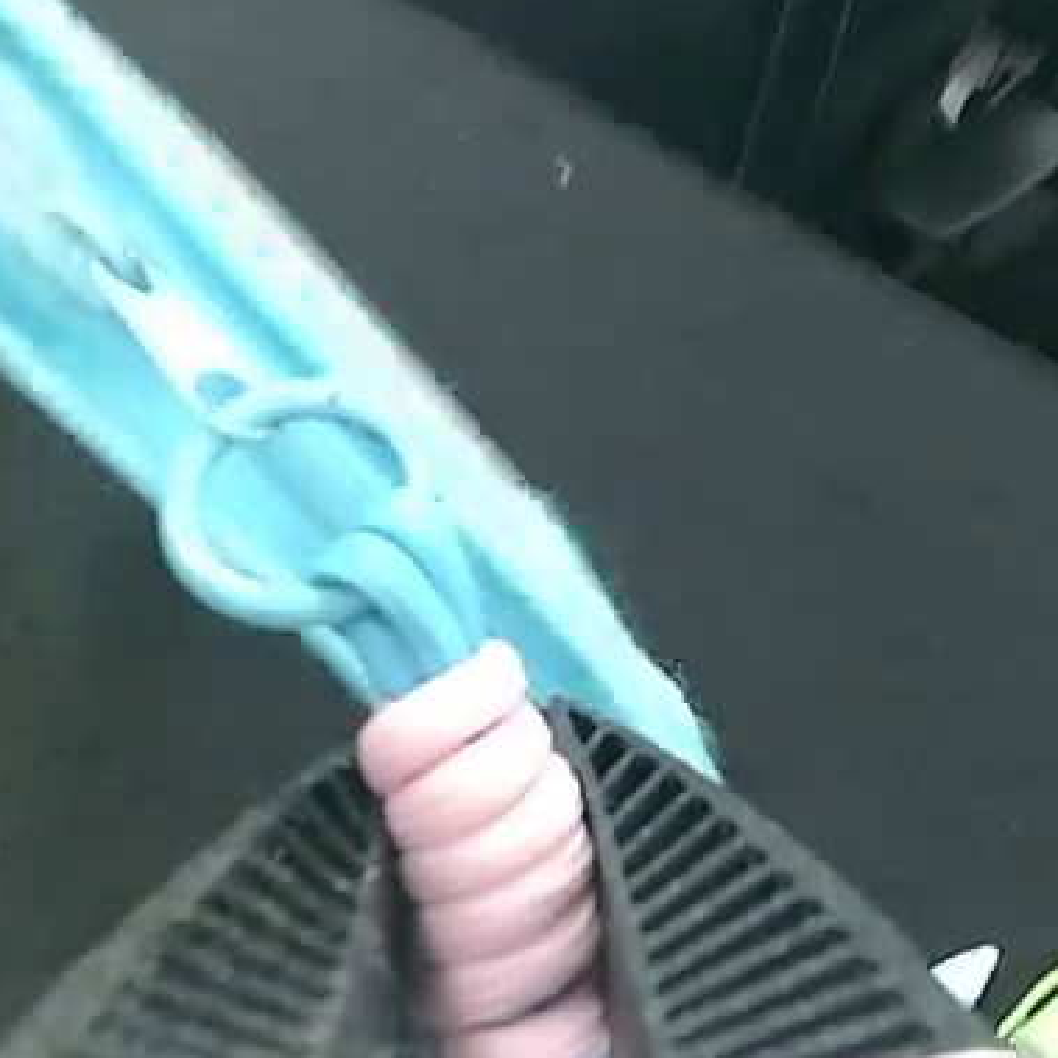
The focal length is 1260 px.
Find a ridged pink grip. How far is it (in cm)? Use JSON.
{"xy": [481, 796], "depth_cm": 10.9}
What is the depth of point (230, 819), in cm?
25.7
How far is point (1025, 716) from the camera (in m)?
0.328
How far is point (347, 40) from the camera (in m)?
0.465
